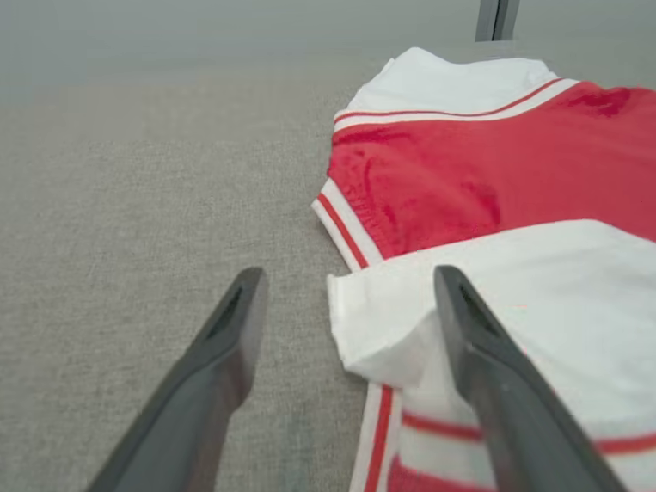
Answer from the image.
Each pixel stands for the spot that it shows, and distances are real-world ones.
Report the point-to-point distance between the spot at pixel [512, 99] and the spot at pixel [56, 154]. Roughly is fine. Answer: It's about 0.29 meters.
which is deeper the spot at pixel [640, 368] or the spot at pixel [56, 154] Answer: The spot at pixel [56, 154].
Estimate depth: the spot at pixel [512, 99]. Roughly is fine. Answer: Looks like 0.25 meters.
